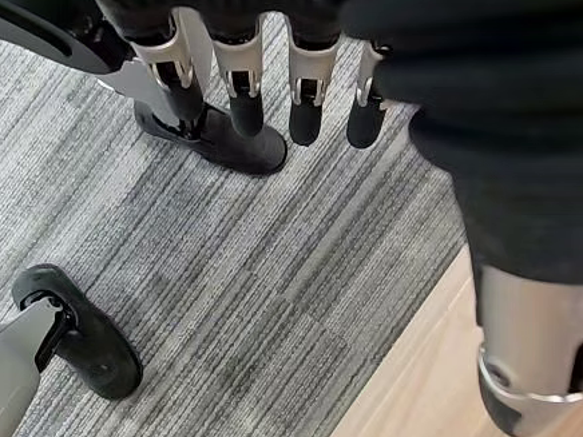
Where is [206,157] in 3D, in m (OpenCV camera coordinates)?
(-0.099, -0.071, 0.481)

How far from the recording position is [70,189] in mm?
486

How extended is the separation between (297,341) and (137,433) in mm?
215

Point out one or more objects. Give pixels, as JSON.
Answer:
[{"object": "carpet", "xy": [38, 187]}]

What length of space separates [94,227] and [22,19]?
13.62 inches

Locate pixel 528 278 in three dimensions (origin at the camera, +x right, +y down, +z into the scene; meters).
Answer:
(0.034, 0.009, 0.061)

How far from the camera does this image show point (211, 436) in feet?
1.544

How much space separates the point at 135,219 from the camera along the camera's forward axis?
1.592ft

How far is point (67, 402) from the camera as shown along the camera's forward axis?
18.45 inches

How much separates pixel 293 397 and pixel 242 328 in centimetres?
9.9

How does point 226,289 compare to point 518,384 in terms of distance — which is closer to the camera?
point 518,384

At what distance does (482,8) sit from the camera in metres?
0.047

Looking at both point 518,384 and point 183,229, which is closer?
point 518,384

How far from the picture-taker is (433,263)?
48.4 cm

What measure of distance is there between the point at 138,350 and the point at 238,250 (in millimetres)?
166

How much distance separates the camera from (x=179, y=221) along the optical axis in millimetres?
487

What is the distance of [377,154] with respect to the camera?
49.7 cm

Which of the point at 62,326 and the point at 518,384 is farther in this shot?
the point at 62,326
